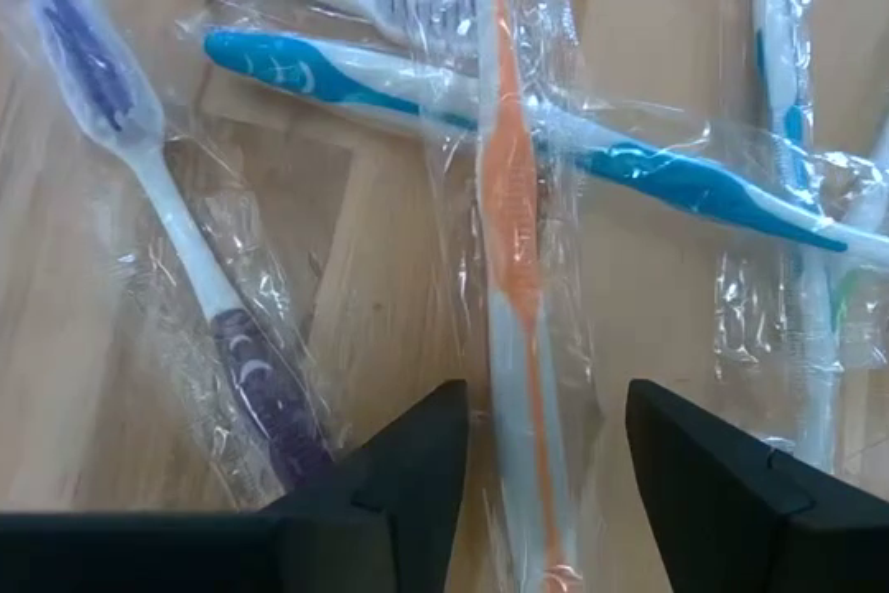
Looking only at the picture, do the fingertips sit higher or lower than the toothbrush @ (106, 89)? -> lower
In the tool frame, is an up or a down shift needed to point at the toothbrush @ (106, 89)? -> up
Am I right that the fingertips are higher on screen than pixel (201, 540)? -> yes
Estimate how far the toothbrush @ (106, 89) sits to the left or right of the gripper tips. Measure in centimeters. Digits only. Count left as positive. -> 8.5
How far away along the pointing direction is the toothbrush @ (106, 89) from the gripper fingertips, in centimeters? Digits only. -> 0.9
